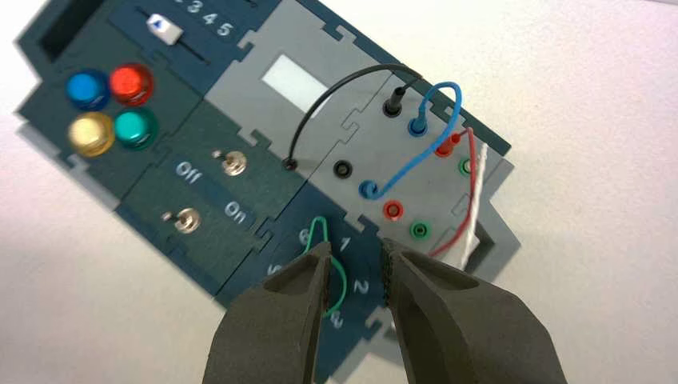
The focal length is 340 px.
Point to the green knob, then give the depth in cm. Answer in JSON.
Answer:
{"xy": [343, 279], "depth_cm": 22.1}

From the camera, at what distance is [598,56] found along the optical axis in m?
0.325

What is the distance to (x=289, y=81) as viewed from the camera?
0.818ft

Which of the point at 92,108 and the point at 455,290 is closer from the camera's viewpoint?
the point at 455,290

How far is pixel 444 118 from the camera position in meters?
0.243

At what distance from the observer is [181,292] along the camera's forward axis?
333 millimetres

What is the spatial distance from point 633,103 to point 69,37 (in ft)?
1.649

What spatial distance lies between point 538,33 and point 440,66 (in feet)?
0.332

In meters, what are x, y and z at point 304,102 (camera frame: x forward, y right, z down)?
(0.248, -0.024, -0.065)

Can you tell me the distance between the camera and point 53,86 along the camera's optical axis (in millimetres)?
256

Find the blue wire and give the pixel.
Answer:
[416, 164]

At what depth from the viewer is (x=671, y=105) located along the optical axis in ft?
1.049

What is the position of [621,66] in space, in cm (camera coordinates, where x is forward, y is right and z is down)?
(32.4, 27.3, -11.9)

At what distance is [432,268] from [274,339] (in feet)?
0.179

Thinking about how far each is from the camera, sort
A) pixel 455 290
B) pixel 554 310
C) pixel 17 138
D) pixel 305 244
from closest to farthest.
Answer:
pixel 455 290 → pixel 305 244 → pixel 554 310 → pixel 17 138

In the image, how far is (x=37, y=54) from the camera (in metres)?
0.259

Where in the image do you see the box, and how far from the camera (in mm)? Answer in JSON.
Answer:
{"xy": [265, 159], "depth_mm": 247}

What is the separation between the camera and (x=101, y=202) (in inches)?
9.92

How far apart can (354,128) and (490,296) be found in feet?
0.584

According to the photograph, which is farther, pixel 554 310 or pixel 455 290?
pixel 554 310
